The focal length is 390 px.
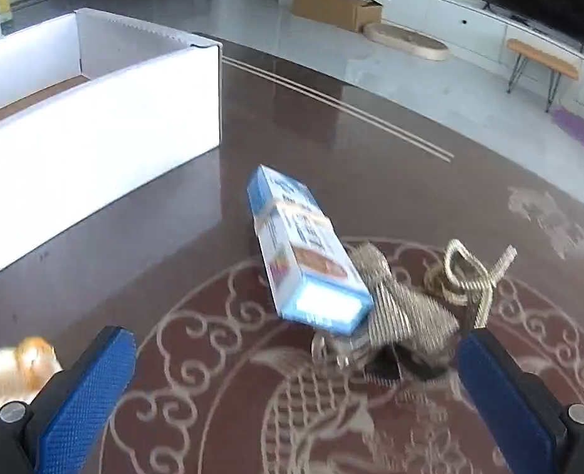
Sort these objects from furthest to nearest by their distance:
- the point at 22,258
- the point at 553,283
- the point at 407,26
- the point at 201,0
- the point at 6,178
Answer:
the point at 201,0 > the point at 407,26 > the point at 553,283 > the point at 22,258 > the point at 6,178

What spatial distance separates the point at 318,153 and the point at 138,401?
0.255 meters

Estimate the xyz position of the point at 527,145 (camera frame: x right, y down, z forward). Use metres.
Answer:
(1.056, -0.399, 1.468)

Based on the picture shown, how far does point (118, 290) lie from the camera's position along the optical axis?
0.724 ft

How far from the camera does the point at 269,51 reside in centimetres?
202.5

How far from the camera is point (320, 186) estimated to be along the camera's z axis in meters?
0.310

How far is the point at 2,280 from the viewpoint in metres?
0.213

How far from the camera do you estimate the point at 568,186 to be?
1272mm

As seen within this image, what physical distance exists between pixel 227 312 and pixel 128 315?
0.059m

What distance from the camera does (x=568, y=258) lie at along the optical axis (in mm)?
272

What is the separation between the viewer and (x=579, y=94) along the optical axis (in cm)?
175.5

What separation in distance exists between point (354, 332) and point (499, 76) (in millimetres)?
2550

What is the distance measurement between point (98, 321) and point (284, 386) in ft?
0.371

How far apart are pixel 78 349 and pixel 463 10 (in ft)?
8.815

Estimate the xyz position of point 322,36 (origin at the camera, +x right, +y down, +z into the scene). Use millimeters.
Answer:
(197, -1301, 2271)

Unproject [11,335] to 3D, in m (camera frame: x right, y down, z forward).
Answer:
(-0.171, 0.062, 0.186)

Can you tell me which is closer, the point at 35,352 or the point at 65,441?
the point at 65,441

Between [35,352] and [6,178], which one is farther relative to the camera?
[6,178]

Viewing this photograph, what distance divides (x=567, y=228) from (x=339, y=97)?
0.294 meters

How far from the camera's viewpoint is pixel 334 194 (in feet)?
0.997

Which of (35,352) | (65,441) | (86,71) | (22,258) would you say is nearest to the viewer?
(65,441)

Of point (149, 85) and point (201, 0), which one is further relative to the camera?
point (201, 0)

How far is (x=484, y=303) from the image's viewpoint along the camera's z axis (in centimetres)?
20.7
